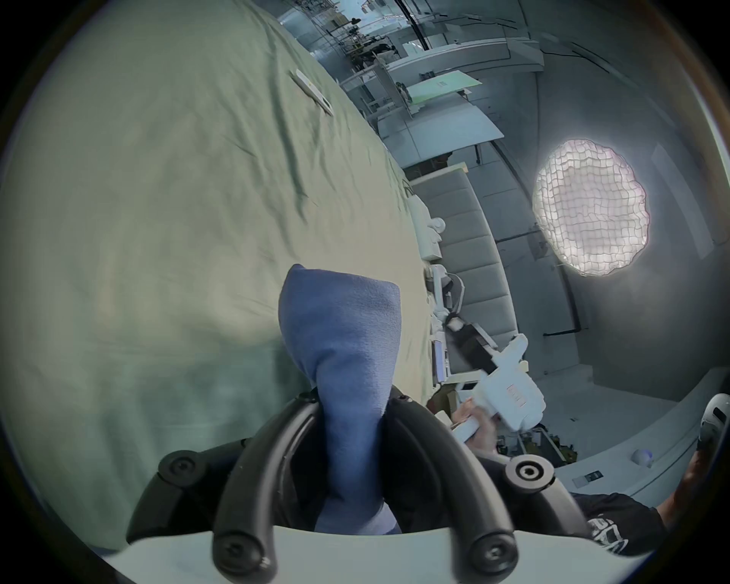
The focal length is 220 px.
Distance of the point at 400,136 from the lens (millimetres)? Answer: Its depth is about 2904 millimetres.
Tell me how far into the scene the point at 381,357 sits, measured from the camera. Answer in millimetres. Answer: The depth is 87 millimetres.
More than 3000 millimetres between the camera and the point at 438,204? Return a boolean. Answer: False
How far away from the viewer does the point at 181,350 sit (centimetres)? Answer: 11.2 centimetres from the camera.
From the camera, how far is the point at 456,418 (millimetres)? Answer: Roughly 321 millimetres from the viewpoint.
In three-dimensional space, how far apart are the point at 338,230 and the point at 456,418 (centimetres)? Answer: Best guess: 38.6 centimetres.
